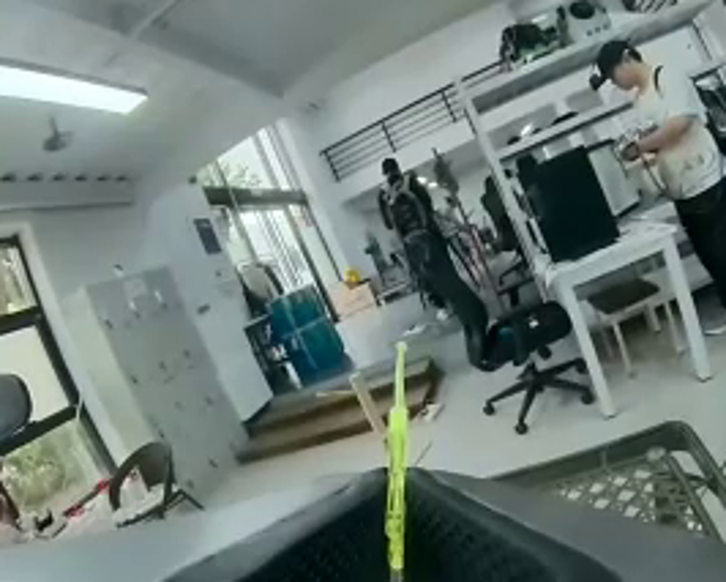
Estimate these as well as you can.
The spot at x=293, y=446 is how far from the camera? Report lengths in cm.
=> 311.3
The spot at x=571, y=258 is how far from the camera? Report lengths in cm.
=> 170.4
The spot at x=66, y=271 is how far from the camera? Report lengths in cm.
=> 297.4
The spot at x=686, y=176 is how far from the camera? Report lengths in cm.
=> 155.7
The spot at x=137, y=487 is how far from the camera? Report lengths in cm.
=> 239.7
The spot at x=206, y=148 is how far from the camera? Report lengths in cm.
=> 350.7
